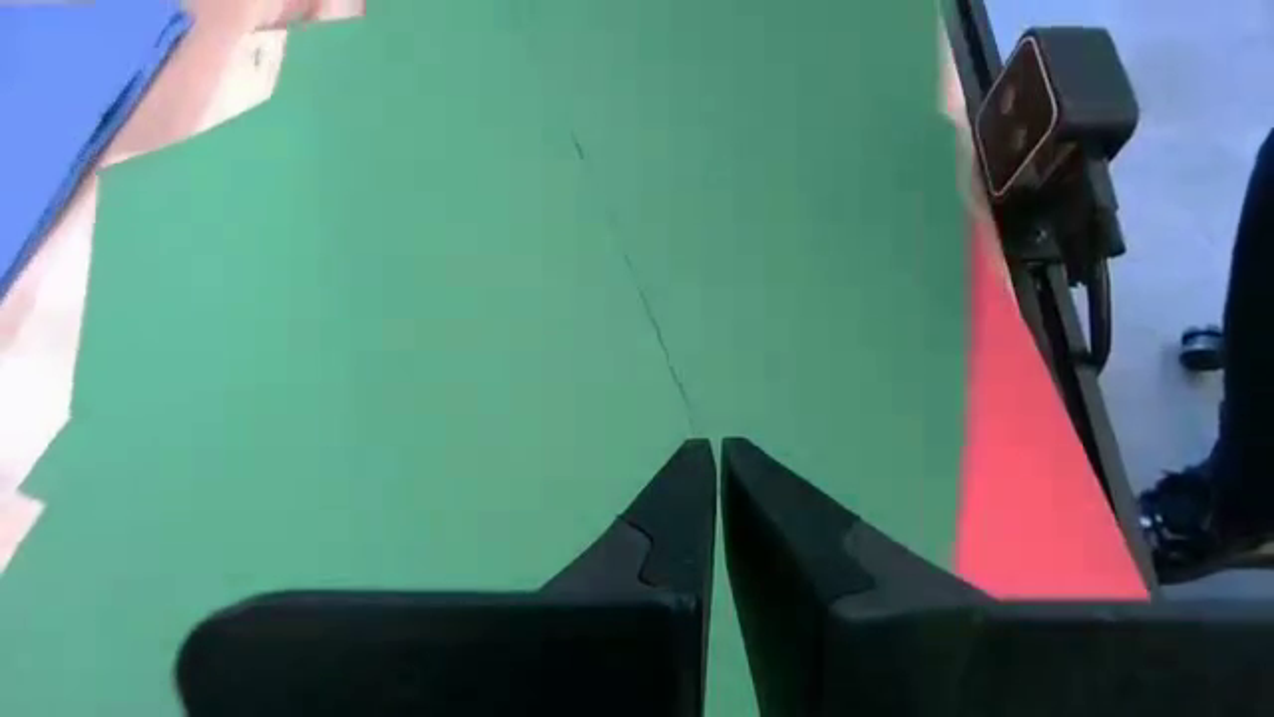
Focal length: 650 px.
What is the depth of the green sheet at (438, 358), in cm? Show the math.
True size ≈ 34.7 cm
Opposite edges: (80, 358), (964, 358)
Size in pixels = 964 - 80 = 884 px
Distance = focal length * true size / size in pixels = 650 * 34.7 / 884 = 25.5 cm
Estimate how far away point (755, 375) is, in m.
0.235
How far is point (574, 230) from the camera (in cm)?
27.0
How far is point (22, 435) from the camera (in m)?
0.246
